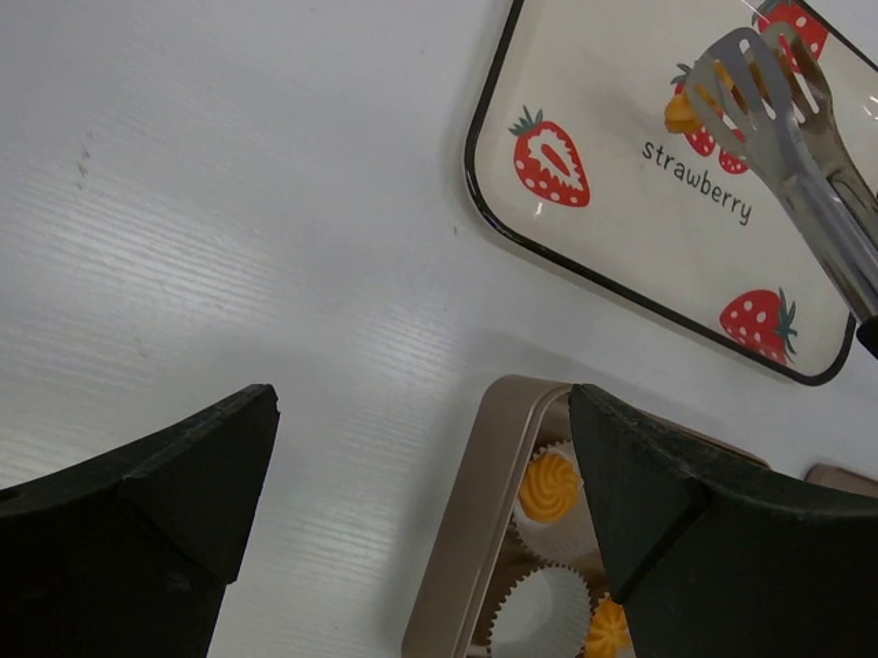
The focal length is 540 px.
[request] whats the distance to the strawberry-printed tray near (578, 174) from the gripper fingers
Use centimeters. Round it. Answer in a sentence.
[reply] From the end effector fingertips to the strawberry-printed tray near (578, 174) it is 23 centimetres.
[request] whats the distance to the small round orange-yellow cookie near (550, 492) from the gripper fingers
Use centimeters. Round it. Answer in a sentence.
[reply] From the end effector fingertips to the small round orange-yellow cookie near (550, 492) it is 20 centimetres.
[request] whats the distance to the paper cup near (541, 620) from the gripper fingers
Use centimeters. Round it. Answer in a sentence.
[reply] From the end effector fingertips to the paper cup near (541, 620) it is 23 centimetres.
